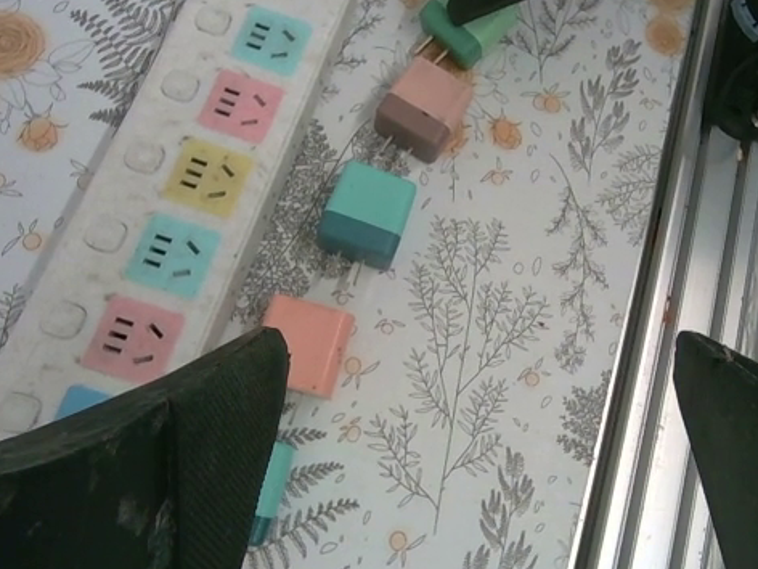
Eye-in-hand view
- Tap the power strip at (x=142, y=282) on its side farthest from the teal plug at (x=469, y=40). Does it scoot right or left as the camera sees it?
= right
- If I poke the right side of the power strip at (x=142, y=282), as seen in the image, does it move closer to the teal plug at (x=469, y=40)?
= no
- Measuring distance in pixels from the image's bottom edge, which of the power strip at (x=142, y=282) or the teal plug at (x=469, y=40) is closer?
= the power strip
